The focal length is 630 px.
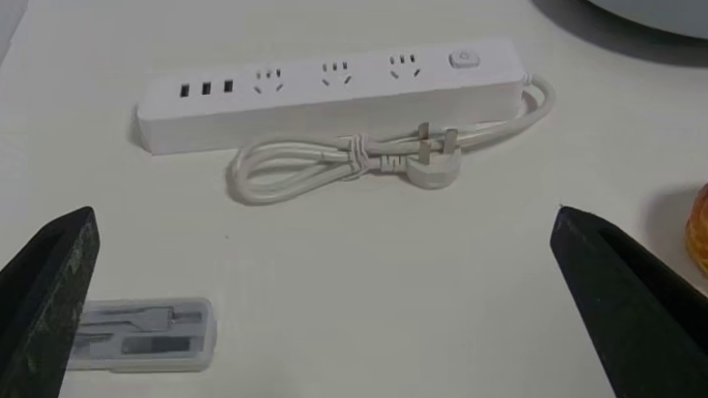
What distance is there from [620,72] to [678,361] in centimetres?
37.6

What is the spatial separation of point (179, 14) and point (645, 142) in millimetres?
348

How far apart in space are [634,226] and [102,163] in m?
0.32

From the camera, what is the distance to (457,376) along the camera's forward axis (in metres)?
0.30

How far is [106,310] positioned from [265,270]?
0.284 ft

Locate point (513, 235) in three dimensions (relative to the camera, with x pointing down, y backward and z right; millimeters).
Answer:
(20, -349, 84)

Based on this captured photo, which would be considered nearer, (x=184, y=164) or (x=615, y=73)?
(x=184, y=164)

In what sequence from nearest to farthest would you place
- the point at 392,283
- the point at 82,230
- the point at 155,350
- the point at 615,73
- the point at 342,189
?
the point at 82,230 < the point at 155,350 < the point at 392,283 < the point at 342,189 < the point at 615,73

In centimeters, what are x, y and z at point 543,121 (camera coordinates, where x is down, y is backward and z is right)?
(-4.7, -40.4, 11.4)

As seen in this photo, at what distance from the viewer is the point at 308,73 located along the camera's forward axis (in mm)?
394

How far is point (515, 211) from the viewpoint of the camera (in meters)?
0.36

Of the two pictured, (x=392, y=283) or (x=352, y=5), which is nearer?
(x=392, y=283)

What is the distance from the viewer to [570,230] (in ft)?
0.39

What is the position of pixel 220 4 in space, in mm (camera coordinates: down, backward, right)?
(-158, -504, -109)

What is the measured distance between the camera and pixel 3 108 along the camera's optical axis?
17.05 inches

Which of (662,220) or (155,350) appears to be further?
(662,220)

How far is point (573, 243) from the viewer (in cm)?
11.8

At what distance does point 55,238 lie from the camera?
103mm

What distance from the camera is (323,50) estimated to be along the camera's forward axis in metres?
0.46

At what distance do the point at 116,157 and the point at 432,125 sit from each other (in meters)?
0.20

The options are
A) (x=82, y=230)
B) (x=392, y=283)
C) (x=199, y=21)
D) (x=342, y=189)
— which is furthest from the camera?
(x=199, y=21)

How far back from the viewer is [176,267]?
34.0 cm

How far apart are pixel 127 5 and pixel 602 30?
364 mm
